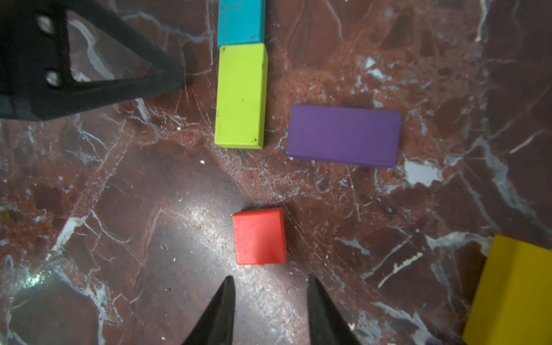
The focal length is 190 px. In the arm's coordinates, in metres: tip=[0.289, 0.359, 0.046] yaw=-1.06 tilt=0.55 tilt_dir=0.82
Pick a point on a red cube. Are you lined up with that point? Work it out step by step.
Red cube: pixel (259, 236)
Going straight down, the gripper lands at: (277, 266)
Error right in the image ≈ -0.011 m
Error up in the image ≈ 0.015 m
Image right, in the arm's axes = (cos(yaw), sin(yaw)) = (cos(-1.06), sin(-1.06)) = (0.489, -0.872)
Image up, in the arm's axes = (-sin(yaw), cos(yaw)) = (0.872, 0.489)
Move = error right * image right + error up * image up = -0.011 * (0.489, -0.872) + 0.015 * (0.872, 0.489) = (0.008, 0.017) m
Goal = tip + move = (0.289, 0.359) + (0.008, 0.017) = (0.297, 0.376) m
Length of the move = sqrt(0.008^2 + 0.017^2) = 0.019 m
Lined up (within 0.02 m)? 0.019 < 0.02, so yes
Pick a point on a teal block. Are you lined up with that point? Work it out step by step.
Teal block: pixel (242, 15)
Going straight down, the gripper lands at: (277, 266)
Error right in the image ≈ -0.023 m
Error up in the image ≈ 0.145 m
Image right, in the arm's axes = (cos(yaw), sin(yaw)) = (cos(-1.06), sin(-1.06)) = (0.489, -0.872)
Image up, in the arm's axes = (-sin(yaw), cos(yaw)) = (0.872, 0.489)
Move = error right * image right + error up * image up = -0.023 * (0.489, -0.872) + 0.145 * (0.872, 0.489) = (0.115, 0.091) m
Goal = tip + move = (0.289, 0.359) + (0.115, 0.091) = (0.404, 0.450) m
Length of the move = sqrt(0.115^2 + 0.091^2) = 0.147 m
Lined up (within 0.02 m)? 0.147 >= 0.02, so no
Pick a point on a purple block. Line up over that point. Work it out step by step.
Purple block: pixel (348, 135)
Going straight down, the gripper lands at: (277, 266)
Error right in the image ≈ 0.040 m
Error up in the image ≈ 0.072 m
Image right, in the arm's axes = (cos(yaw), sin(yaw)) = (cos(-1.06), sin(-1.06)) = (0.489, -0.872)
Image up, in the arm's axes = (-sin(yaw), cos(yaw)) = (0.872, 0.489)
Move = error right * image right + error up * image up = 0.040 * (0.489, -0.872) + 0.072 * (0.872, 0.489) = (0.082, 0.000) m
Goal = tip + move = (0.289, 0.359) + (0.082, 0.000) = (0.371, 0.359) m
Length of the move = sqrt(0.082^2 + 0.000^2) = 0.082 m
Lined up already (within 0.02 m)? 0.082 >= 0.02, so no
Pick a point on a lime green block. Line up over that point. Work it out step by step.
Lime green block: pixel (244, 59)
Going straight down, the gripper lands at: (277, 266)
Error right in the image ≈ -0.022 m
Error up in the image ≈ 0.119 m
Image right, in the arm's axes = (cos(yaw), sin(yaw)) = (cos(-1.06), sin(-1.06)) = (0.489, -0.872)
Image up, in the arm's axes = (-sin(yaw), cos(yaw)) = (0.872, 0.489)
Move = error right * image right + error up * image up = -0.022 * (0.489, -0.872) + 0.119 * (0.872, 0.489) = (0.093, 0.077) m
Goal = tip + move = (0.289, 0.359) + (0.093, 0.077) = (0.382, 0.436) m
Length of the move = sqrt(0.093^2 + 0.077^2) = 0.121 m
Lined up already (within 0.02 m)? 0.121 >= 0.02, so no
